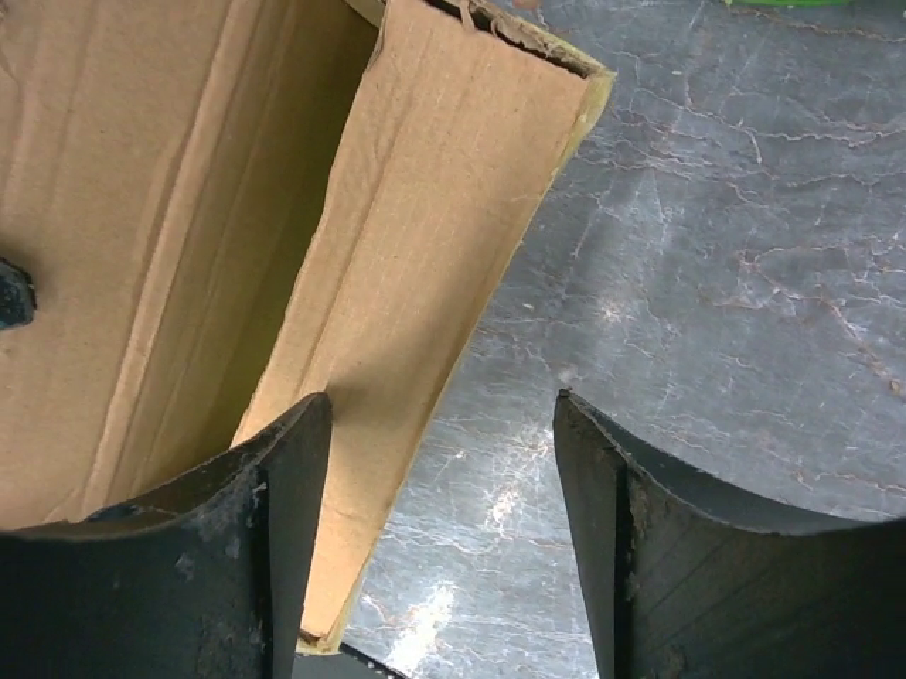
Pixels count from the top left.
* **jaw tip to the box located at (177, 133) distance:** 9.1 cm
